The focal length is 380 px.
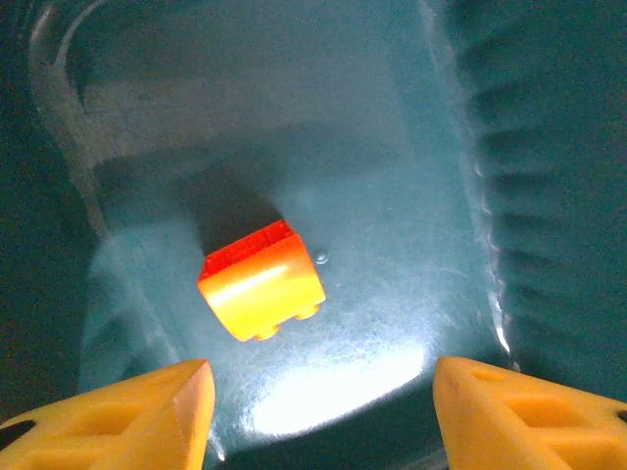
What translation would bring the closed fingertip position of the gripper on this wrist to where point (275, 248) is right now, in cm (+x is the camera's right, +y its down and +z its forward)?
(-1.4, -3.1, 1.8)

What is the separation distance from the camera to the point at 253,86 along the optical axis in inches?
4.96

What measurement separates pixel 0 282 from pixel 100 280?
36 millimetres

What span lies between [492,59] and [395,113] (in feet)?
0.117

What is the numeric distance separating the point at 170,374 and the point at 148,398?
0.010m

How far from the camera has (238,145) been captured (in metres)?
0.129

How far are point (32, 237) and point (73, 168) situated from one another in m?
0.030

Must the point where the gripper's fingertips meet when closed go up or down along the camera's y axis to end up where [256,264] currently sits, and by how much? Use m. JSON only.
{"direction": "up", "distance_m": 0.026}

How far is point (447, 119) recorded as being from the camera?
0.141 metres

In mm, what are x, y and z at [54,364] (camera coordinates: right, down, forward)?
(-63, 31, 90)

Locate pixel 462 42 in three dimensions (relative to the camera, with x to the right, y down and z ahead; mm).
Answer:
(51, -68, 133)

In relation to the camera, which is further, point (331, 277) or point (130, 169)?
point (331, 277)

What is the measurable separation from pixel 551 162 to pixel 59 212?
0.494ft

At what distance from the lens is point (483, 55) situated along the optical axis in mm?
129

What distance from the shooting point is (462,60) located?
135mm

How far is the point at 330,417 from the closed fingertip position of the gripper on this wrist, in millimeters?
74

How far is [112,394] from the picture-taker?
0.073 metres

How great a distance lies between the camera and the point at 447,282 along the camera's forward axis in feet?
0.507

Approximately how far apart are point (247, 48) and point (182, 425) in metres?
0.110

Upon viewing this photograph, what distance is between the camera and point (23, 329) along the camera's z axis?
0.084 meters

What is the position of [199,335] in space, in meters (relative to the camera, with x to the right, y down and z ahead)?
(-0.043, 0.036, 0.138)

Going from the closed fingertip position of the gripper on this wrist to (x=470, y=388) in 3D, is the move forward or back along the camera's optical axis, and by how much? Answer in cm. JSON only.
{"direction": "back", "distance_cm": 2.0}

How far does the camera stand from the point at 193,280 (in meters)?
0.134

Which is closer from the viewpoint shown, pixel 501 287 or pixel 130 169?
pixel 130 169
